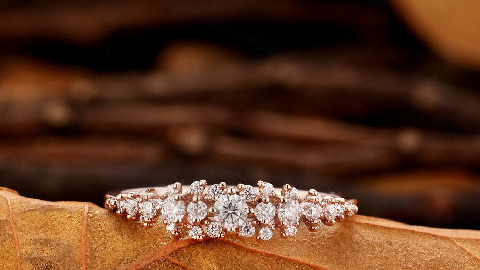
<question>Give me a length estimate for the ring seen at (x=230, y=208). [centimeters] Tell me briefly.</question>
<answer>The actual length of the ring seen at (x=230, y=208) is close to 1.9 cm.</answer>
